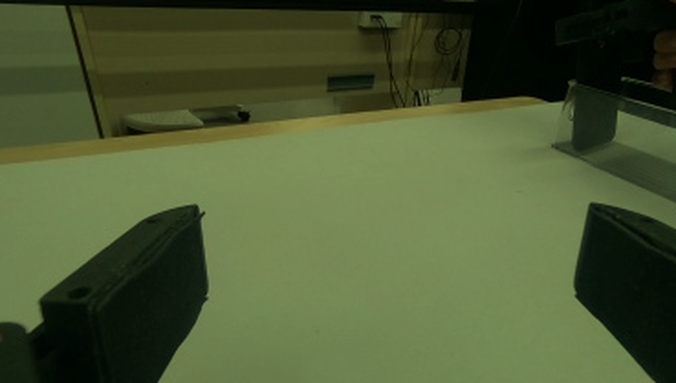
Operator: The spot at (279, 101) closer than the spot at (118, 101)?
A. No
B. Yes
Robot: A
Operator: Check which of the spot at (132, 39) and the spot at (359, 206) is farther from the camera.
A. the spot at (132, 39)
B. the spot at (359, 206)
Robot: A
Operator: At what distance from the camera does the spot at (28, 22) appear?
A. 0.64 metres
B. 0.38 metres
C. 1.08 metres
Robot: C
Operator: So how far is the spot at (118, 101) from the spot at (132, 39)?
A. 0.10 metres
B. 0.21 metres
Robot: B
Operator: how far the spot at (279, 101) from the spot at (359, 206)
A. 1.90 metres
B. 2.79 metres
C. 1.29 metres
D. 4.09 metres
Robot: C
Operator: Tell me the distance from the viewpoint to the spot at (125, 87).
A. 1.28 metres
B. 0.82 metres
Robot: A
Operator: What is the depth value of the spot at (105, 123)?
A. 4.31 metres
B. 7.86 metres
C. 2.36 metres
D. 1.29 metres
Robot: D
